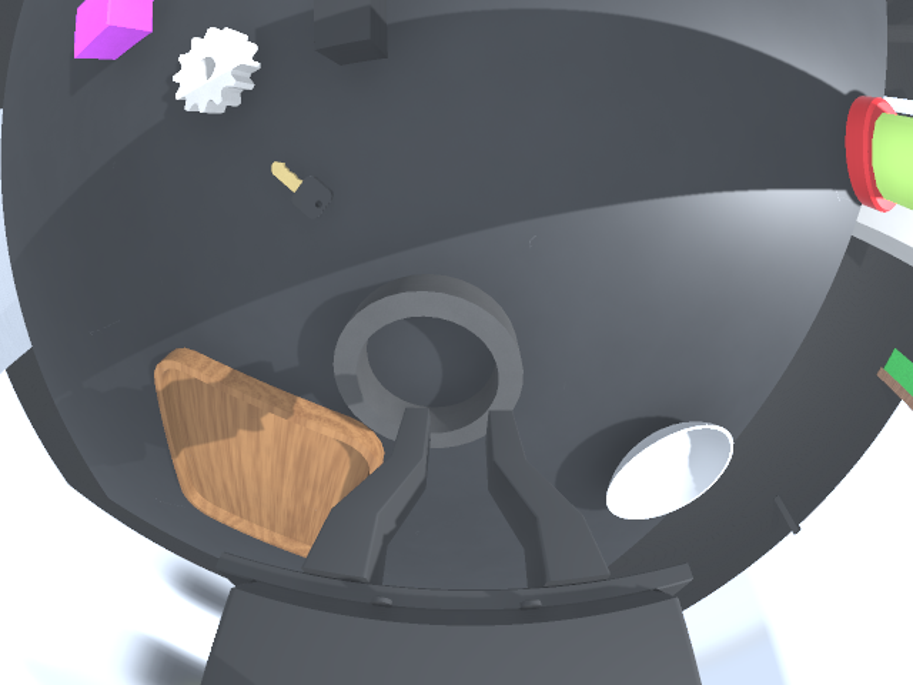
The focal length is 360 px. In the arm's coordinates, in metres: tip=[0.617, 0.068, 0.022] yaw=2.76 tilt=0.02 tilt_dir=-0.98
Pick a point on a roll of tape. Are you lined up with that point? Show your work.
Roll of tape: at (444, 304)
Where the gripper would land: (461, 330)
Offset right in the image ≈ -0.008 m
Offset up in the image ≈ 0.026 m
Image right, in the arm's axes = (cos(yaw), sin(yaw)) = (cos(2.76), sin(2.76)) = (-0.928, 0.372)
Image up, in the arm's axes = (-sin(yaw), cos(yaw)) = (-0.372, -0.928)
Move = offset right · image right + offset up · image up = -0.008 · (-0.928, 0.372) + 0.026 · (-0.372, -0.928) = (-0.002, -0.027) m
Goal = tip + move = (0.617, 0.068) + (-0.002, -0.027) = (0.615, 0.041) m
Length of the move = √((-0.002)² + (-0.027)²) = 0.027 m
Lined up (within 0.02 m)? 0.027 ≥ 0.02, so no
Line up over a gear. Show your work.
Gear: at (223, 76)
Where the gripper would land: (461, 330)
Offset right in the image ≈ -0.118 m
Offset up in the image ≈ 0.144 m
Image right, in the arm's axes = (cos(yaw), sin(yaw)) = (cos(2.76), sin(2.76)) = (-0.928, 0.372)
Image up, in the arm's axes = (-sin(yaw), cos(yaw)) = (-0.372, -0.928)
Move = offset right · image right + offset up · image up = -0.118 · (-0.928, 0.372) + 0.144 · (-0.372, -0.928) = (0.056, -0.178) m
Goal = tip + move = (0.617, 0.068) + (0.056, -0.178) = (0.673, -0.110) m
Length of the move = √(0.056² + (-0.178)²) = 0.187 m
Lined up before moving (within 0.02 m)? 0.187 ≥ 0.02, so no
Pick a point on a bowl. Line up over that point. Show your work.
Bowl: at (669, 470)
Where the gripper would land: (461, 330)
Offset right in the image ≈ 0.182 m
Offset up in the image ≈ -0.123 m
Image right, in the arm's axes = (cos(yaw), sin(yaw)) = (cos(2.76), sin(2.76)) = (-0.928, 0.372)
Image up, in the arm's axes = (-sin(yaw), cos(yaw)) = (-0.372, -0.928)
Move = offset right · image right + offset up · image up = 0.182 · (-0.928, 0.372) + (-0.123) · (-0.372, -0.928) = (-0.123, 0.182) m
Goal = tip + move = (0.617, 0.068) + (-0.123, 0.182) = (0.494, 0.250) m
Length of the move = √((-0.123)² + 0.182²) = 0.220 m
Lined up before moving (within 0.02 m)? 0.220 ≥ 0.02, so no
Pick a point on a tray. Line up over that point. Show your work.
Tray: at (258, 450)
Where the gripper would land: (461, 330)
Offset right in the image ≈ -0.163 m
Offset up in the image ≈ -0.116 m
Image right, in the arm's axes = (cos(yaw), sin(yaw)) = (cos(2.76), sin(2.76)) = (-0.928, 0.372)
Image up, in the arm's axes = (-sin(yaw), cos(yaw)) = (-0.372, -0.928)
Move = offset right · image right + offset up · image up = -0.163 · (-0.928, 0.372) + (-0.116) · (-0.372, -0.928) = (0.194, 0.047) m
Goal = tip + move = (0.617, 0.068) + (0.194, 0.047) = (0.811, 0.115) m
Length of the move = √(0.194² + 0.047²) = 0.200 m
Lined up before moving (within 0.02 m)? 0.200 ≥ 0.02, so no
